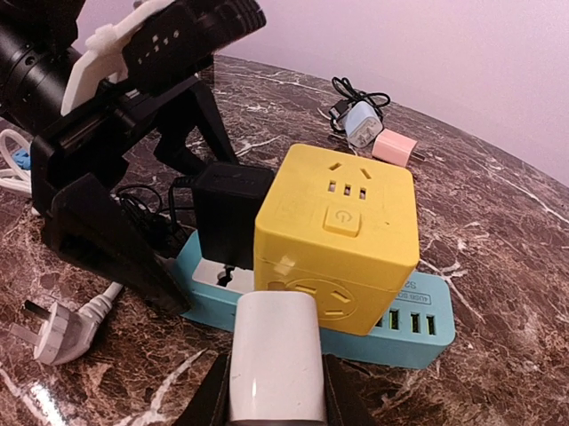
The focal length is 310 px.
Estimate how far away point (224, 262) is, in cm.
16.0
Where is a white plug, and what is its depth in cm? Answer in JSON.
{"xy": [66, 335], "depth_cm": 12.2}
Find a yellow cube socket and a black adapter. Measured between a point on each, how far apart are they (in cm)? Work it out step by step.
Yellow cube socket: at (336, 231), depth ≈ 10.1 cm
Black adapter: at (228, 191), depth ≈ 13.3 cm
Offset in the image plane ≈ 4.4 cm
Depth offset = 13.3 - 10.1 = 3.2 cm
Straight-line distance = √(offset in the image plane² + depth offset²) = √(4.4² + 3.2²) = 5.4 cm
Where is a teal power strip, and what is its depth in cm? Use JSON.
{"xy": [413, 332], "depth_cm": 13.3}
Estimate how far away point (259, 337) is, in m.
0.08
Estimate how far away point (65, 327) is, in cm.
12.2
